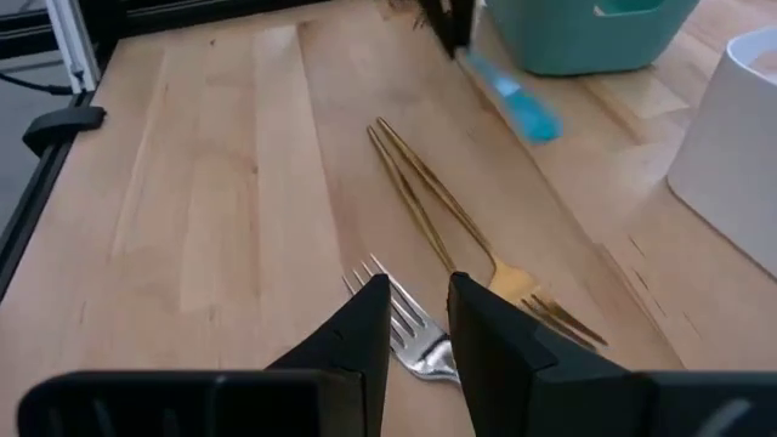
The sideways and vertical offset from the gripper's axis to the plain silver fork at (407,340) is 1 millimetre left and 64 millimetres down.
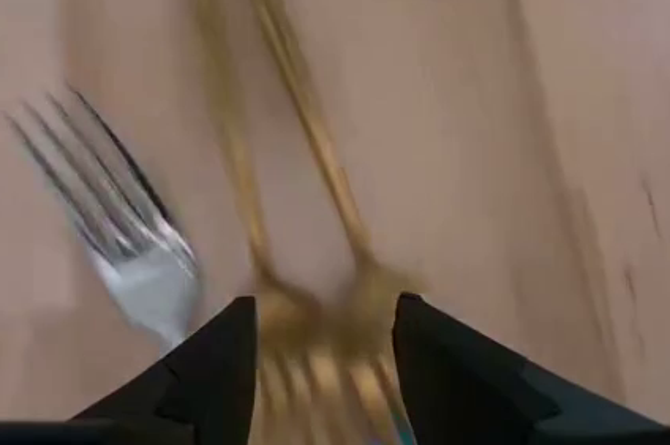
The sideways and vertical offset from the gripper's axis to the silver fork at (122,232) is 56 millimetres left and 3 millimetres up.
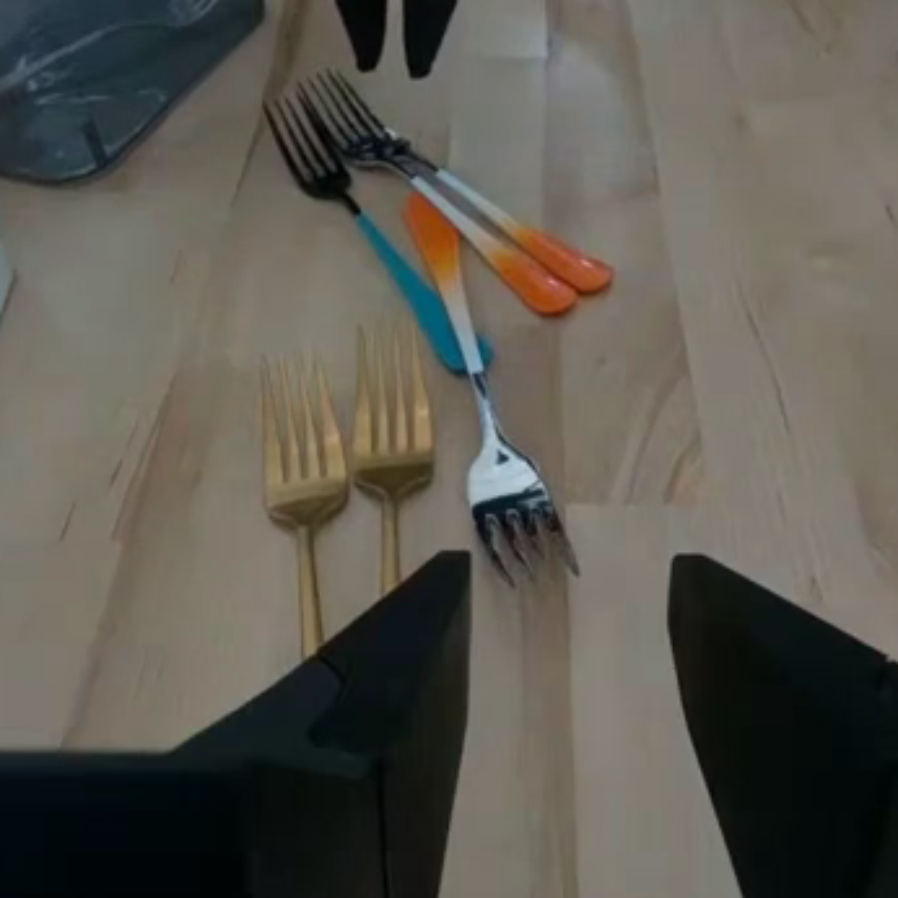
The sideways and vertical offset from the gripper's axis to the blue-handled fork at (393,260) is 56 millimetres left and 13 millimetres up.
